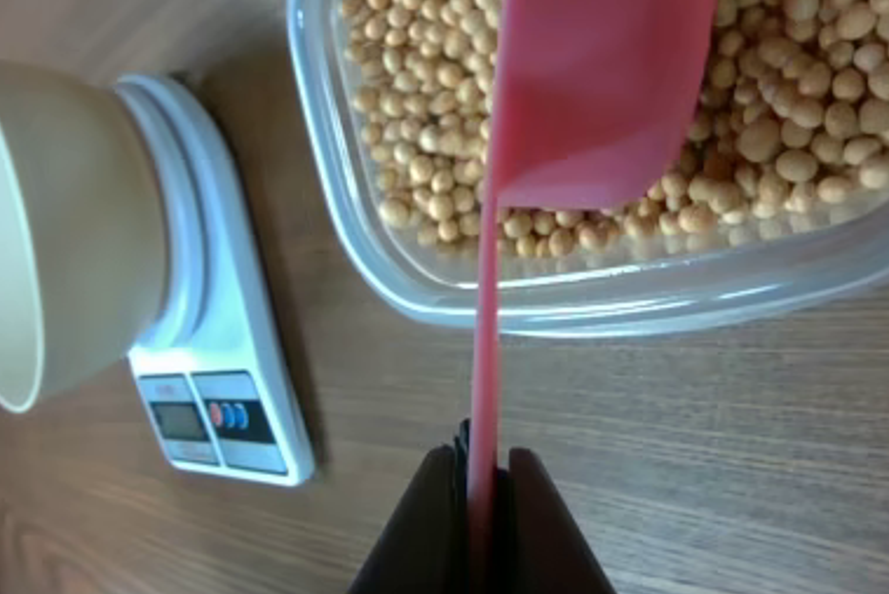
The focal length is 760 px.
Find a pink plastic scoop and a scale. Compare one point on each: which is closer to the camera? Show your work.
Pink plastic scoop: pixel (615, 97), depth ≈ 12.4 cm
Scale: pixel (202, 358), depth ≈ 38.7 cm
Compare the depths: 12.4 < 38.7
Answer: pink plastic scoop
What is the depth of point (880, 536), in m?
0.191
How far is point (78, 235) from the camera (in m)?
0.304
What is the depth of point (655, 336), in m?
0.227
